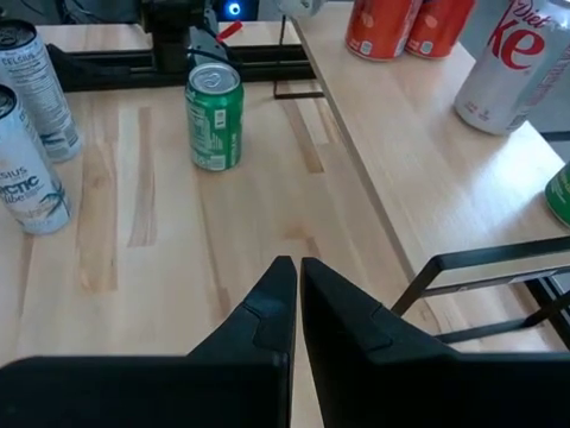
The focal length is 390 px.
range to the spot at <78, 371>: 3 cm
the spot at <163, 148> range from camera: 51 cm
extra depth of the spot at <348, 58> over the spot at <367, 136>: 7 cm
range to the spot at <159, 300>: 38 cm
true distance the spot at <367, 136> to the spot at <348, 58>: 12 cm
